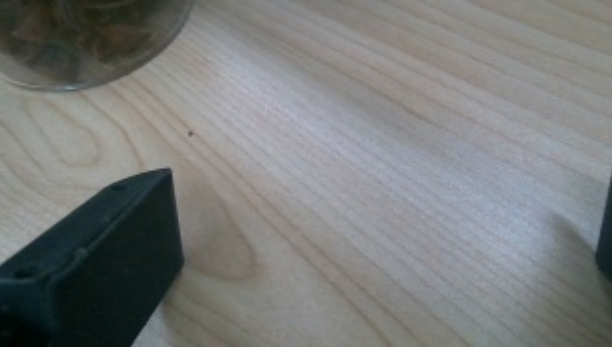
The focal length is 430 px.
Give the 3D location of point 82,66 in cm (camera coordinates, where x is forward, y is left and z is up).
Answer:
(11.5, 5.8, 2.8)

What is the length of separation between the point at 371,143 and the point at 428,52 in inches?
1.32

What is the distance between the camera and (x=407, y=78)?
114 mm

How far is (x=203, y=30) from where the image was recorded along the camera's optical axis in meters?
0.127

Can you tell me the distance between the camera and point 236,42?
0.407ft

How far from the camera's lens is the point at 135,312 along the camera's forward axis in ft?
0.238

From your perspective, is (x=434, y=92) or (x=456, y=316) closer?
(x=456, y=316)

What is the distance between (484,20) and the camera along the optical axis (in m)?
0.120

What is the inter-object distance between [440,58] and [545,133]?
0.034 meters

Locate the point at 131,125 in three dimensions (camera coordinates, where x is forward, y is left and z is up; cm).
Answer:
(11.6, 4.5, 1.3)

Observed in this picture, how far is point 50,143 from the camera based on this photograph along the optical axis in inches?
4.55

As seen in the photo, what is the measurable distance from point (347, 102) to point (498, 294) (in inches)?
2.30

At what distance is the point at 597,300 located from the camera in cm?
8.7

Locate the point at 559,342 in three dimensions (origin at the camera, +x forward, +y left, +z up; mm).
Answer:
(85, -52, -35)

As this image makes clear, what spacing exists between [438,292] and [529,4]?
0.090 metres

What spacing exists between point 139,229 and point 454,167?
7.0 centimetres

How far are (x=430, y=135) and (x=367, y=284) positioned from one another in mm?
40

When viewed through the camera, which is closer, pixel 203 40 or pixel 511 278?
pixel 511 278

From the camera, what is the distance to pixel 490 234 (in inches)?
3.74

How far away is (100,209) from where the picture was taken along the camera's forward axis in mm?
70
